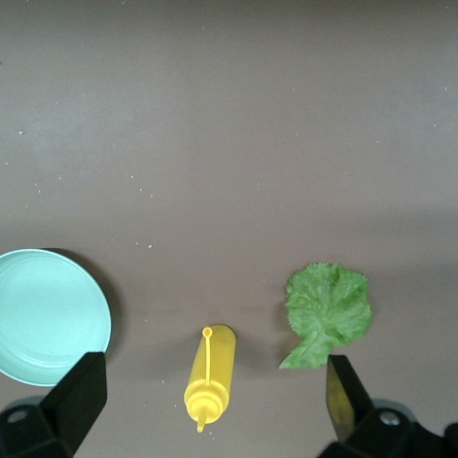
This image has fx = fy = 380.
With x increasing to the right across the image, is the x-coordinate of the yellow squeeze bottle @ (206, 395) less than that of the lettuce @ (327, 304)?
yes
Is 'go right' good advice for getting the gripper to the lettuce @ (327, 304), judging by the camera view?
yes
